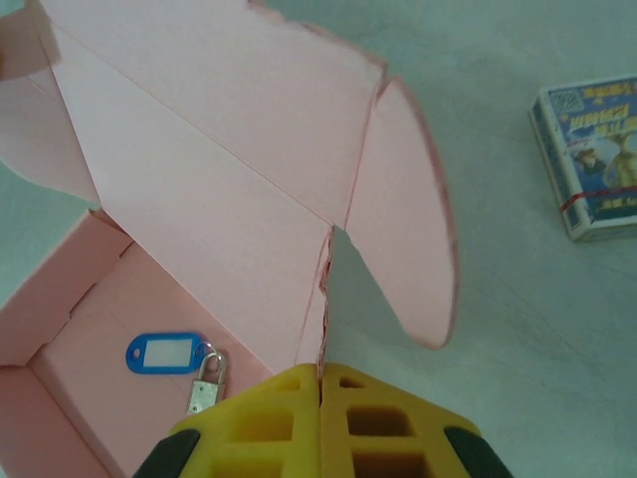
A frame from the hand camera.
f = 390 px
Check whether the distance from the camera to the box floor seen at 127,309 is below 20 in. Yes.
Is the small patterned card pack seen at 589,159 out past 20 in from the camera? No.
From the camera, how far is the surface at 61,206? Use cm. 27.2 cm.
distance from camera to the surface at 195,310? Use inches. 9.1 in.
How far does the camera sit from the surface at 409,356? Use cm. 20.5 cm.
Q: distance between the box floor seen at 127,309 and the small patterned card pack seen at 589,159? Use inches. 10.8 in.
